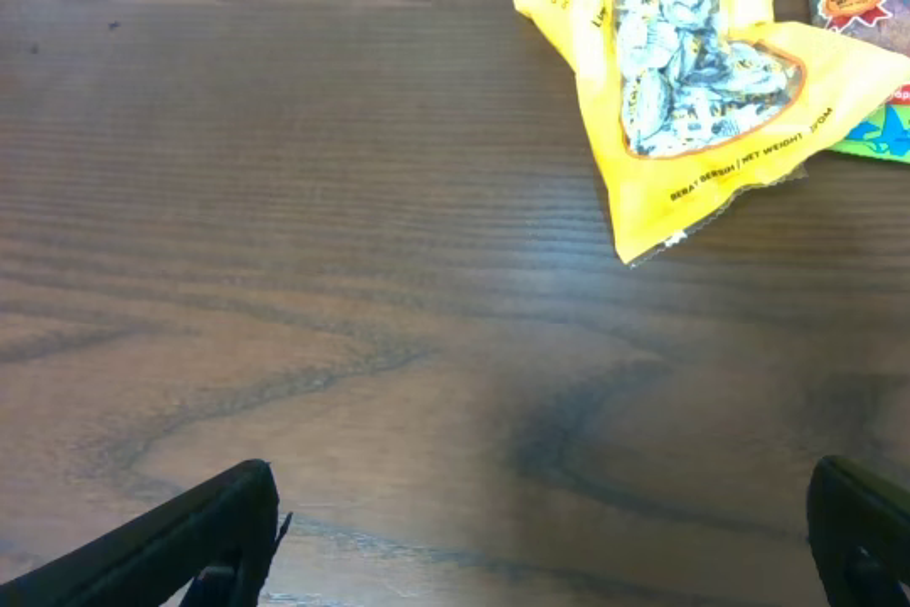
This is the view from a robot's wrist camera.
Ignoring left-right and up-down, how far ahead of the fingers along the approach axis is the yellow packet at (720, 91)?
12.8 centimeters
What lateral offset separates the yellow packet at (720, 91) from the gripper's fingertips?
Right by 6.3 centimeters
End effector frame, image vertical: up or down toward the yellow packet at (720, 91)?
Up
